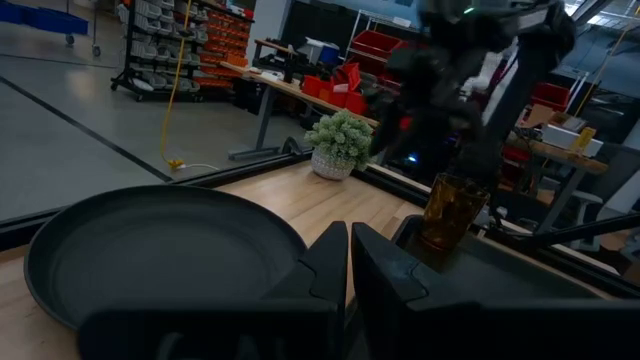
Along where the gripper points, the separation between its tips and the amber tumbler is 374 millimetres.
For alignment with the amber tumbler, the direction of travel is right.
